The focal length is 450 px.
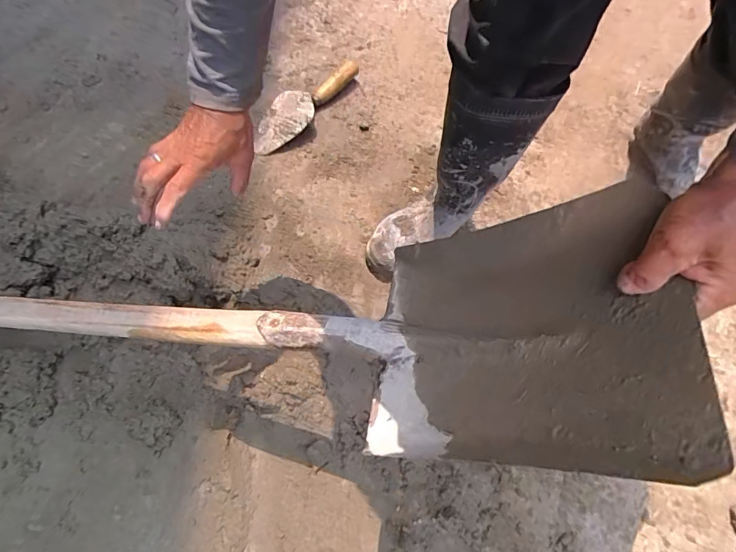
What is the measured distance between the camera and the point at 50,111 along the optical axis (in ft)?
2.889

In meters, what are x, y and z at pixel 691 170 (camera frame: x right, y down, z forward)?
(0.629, -0.206, 0.922)

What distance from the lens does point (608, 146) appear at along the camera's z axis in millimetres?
1040

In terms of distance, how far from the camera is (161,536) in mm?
610

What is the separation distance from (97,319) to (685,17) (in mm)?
1545

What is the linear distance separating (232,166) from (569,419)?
0.405 m

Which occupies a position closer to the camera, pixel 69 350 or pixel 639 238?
pixel 639 238

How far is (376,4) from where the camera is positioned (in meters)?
1.138

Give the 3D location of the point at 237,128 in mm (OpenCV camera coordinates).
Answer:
(-139, -156, 466)

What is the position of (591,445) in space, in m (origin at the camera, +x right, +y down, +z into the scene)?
(0.159, 0.122, 0.334)

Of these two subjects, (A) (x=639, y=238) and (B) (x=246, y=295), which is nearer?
(A) (x=639, y=238)

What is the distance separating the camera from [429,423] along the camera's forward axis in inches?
16.02

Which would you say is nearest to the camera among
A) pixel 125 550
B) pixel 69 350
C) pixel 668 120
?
pixel 125 550

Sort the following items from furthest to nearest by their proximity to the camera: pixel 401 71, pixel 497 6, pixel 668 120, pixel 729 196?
pixel 401 71, pixel 668 120, pixel 497 6, pixel 729 196

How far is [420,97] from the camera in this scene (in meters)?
0.992

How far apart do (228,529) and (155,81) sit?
0.894 metres

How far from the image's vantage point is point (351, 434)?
694 millimetres

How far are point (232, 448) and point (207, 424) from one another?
0.054 m

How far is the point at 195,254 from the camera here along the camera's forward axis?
2.245ft

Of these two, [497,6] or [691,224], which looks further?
[497,6]

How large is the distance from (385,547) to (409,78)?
0.913 meters

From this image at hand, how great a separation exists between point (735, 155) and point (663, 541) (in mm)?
644

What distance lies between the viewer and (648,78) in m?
1.165
